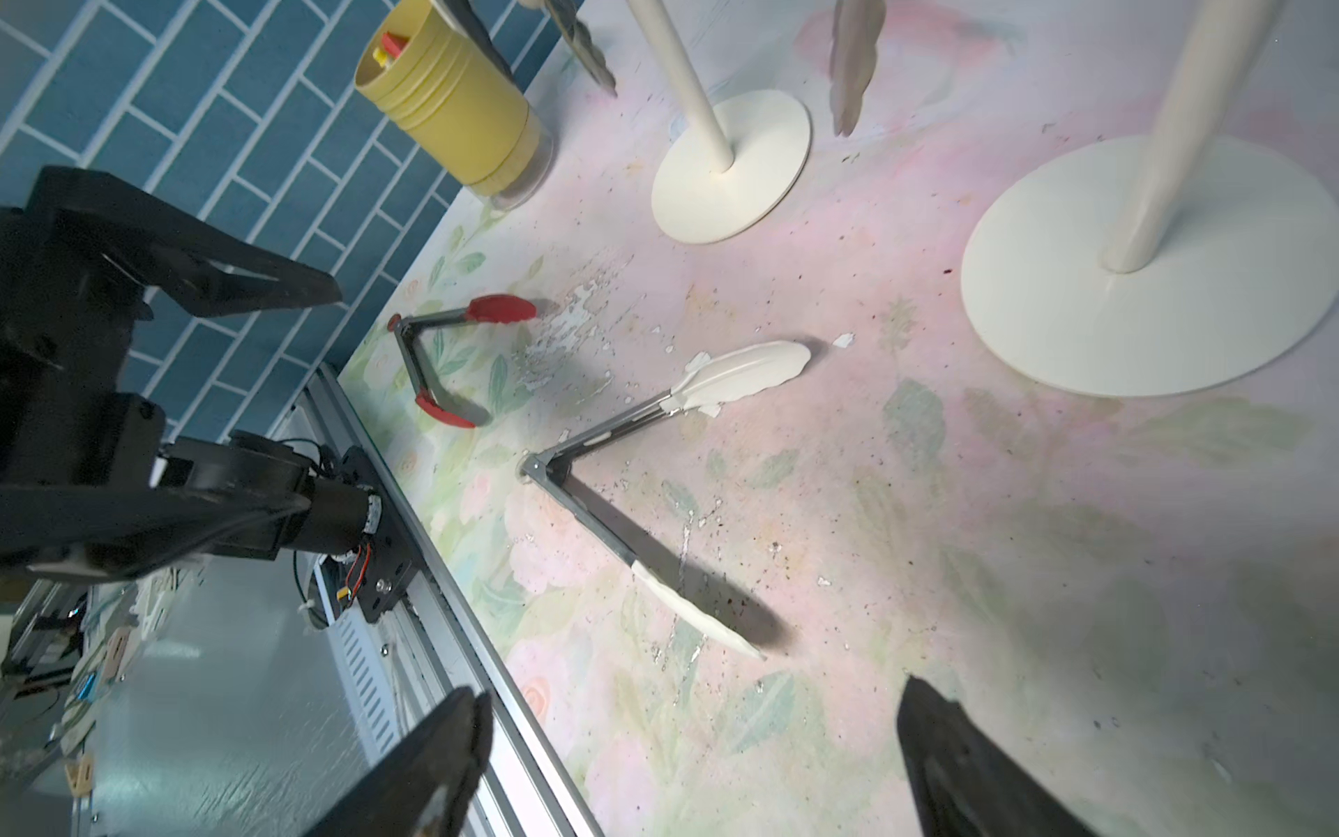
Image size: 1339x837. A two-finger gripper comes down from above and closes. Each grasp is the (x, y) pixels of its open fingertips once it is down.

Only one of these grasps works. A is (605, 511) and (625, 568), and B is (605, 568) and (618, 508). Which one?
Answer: B

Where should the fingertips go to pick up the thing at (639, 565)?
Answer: [[606, 572], [623, 506]]

